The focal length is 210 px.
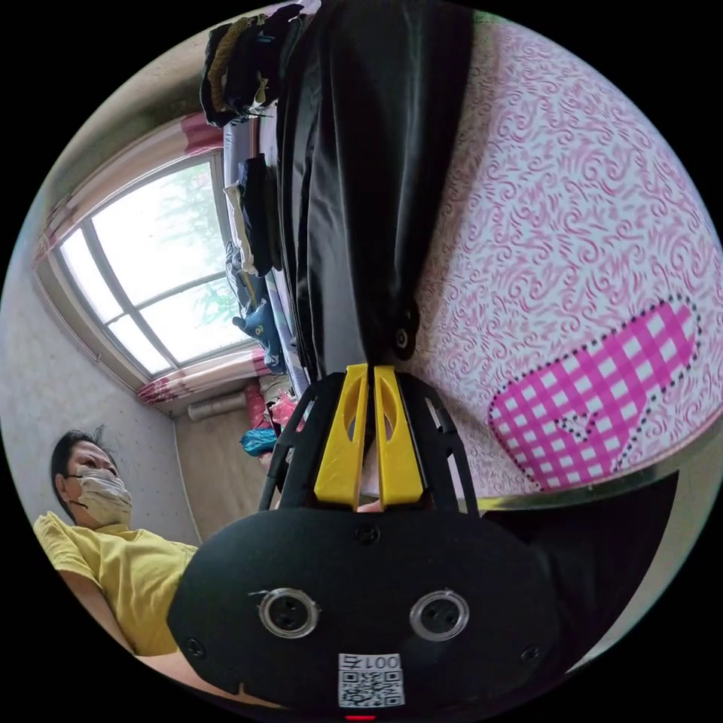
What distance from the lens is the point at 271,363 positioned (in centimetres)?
142.9

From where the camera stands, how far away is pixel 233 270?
1.23 meters

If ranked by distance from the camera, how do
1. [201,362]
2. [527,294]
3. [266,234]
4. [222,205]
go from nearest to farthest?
[527,294]
[266,234]
[222,205]
[201,362]

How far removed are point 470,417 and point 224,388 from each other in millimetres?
3572

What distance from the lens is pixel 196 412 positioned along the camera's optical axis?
2772 millimetres

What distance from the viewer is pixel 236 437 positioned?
9.636 feet

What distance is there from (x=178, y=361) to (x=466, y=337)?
3.42 meters

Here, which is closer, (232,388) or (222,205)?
(222,205)

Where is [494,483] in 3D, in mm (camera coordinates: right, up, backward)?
(97, -85, -127)

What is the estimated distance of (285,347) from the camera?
1.02 m

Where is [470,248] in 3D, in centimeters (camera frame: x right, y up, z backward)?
(5.7, 6.5, -9.5)

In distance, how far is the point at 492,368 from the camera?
0.361 feet

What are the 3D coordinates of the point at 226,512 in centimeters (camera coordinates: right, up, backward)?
(-211.5, -219.5, -239.9)

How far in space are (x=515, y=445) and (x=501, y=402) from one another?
2.9 cm

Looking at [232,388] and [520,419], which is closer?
[520,419]

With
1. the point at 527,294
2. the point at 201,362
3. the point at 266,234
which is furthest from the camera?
the point at 201,362

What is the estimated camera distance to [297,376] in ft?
3.10

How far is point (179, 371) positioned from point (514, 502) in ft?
10.95

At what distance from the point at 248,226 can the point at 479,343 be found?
2.310 ft

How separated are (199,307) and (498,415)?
2797 millimetres

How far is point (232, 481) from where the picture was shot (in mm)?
2634

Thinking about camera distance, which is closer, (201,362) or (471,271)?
(471,271)

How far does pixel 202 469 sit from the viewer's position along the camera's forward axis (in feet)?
8.53
